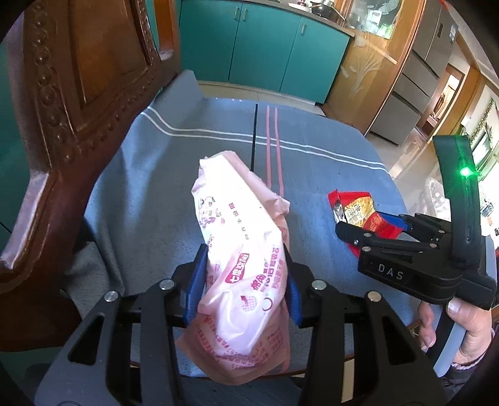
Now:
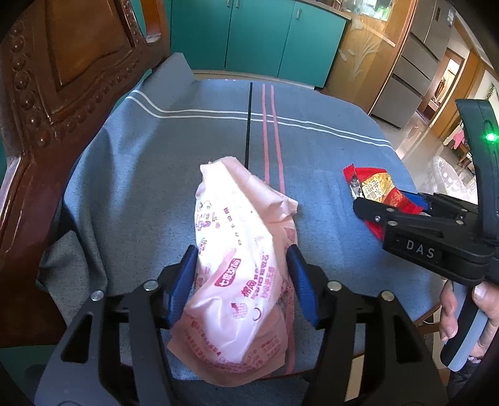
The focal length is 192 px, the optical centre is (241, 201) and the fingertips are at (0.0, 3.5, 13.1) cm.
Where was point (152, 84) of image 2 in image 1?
[164, 101]
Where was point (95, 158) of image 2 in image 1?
[110, 172]
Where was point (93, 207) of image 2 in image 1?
[109, 220]
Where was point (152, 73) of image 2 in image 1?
[164, 90]
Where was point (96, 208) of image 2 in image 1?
[112, 221]
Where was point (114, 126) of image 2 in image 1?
[127, 141]
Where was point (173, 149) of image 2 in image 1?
[184, 168]
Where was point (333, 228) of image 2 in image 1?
[326, 246]
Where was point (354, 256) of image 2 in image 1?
[341, 273]
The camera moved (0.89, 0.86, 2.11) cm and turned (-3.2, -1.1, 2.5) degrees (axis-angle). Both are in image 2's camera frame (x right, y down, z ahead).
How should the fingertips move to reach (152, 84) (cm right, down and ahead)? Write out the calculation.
Match in image 1: (164, 101)
Lens distortion: too large to triangulate
Estimated depth ≈ 21.0 cm
Right of the camera ≈ -12.5 cm
Down from the camera ≈ -16.4 cm
From the fingertips = (right, down, depth) - fingertips = (-12.5, -16.4, 21.0) - (0.0, 3.5, 13.1) = (-12.5, -19.9, 7.9) cm
Would the fingertips close on that exact spot? no
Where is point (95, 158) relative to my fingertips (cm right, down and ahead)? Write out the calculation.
Match in image 1: (110, 172)
Lens distortion: too large to triangulate
Estimated depth ≈ 15.1 cm
Right of the camera ≈ -14.9 cm
Down from the camera ≈ -4.4 cm
From the fingertips = (right, down, depth) - fingertips = (-14.9, -4.4, 15.1) - (0.0, 3.5, 13.1) = (-14.9, -7.9, 2.0) cm
Would the fingertips close on that exact spot? no
